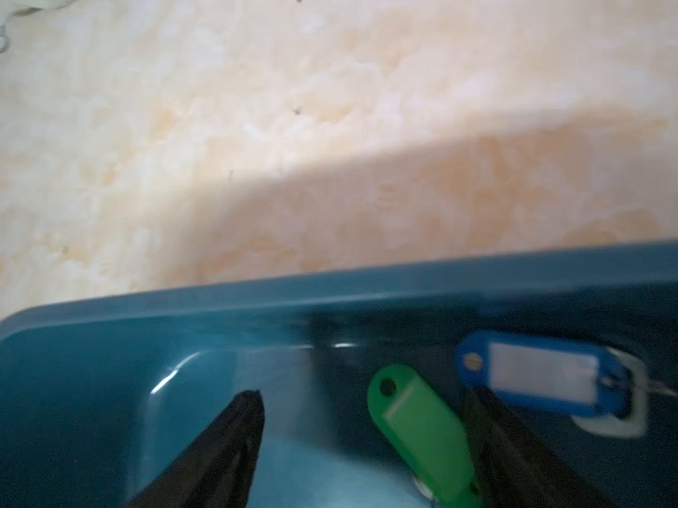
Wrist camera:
depth at pixel (609, 192) ... 3.7 in.
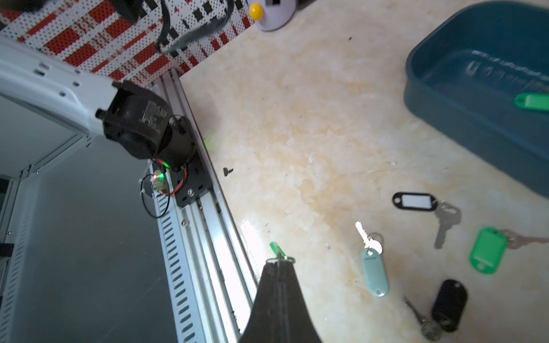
depth at pixel (87, 125) ... 10.0 in.
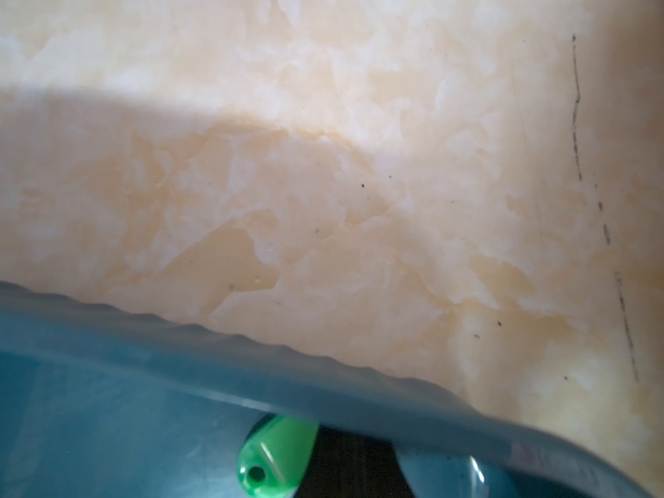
depth at pixel (121, 253) ... 4.5 in.
